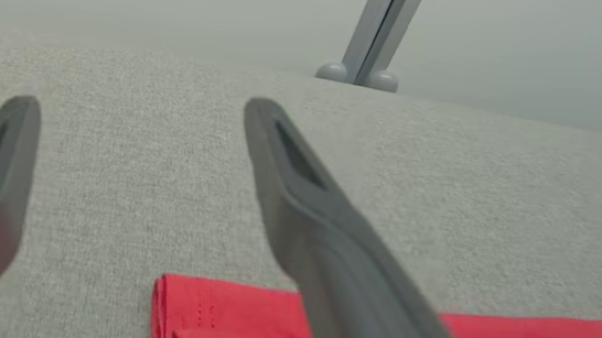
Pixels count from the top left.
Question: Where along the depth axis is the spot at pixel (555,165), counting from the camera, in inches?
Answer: 16.8 inches

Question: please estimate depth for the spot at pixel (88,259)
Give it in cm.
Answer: 22.3 centimetres

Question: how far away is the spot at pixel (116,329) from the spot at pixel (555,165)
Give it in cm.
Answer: 33.2 centimetres

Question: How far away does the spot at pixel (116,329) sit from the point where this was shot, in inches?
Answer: 8.1 inches

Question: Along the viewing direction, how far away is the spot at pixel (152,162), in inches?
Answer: 11.1 inches

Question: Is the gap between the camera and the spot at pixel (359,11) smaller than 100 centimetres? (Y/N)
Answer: Y

